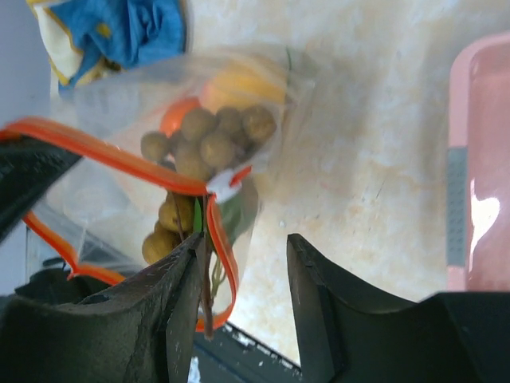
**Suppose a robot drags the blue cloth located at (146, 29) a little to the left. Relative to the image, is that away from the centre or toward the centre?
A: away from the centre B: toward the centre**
A

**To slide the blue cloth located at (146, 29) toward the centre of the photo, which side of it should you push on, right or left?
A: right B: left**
B

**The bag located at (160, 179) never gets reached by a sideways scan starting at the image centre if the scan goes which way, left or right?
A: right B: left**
A

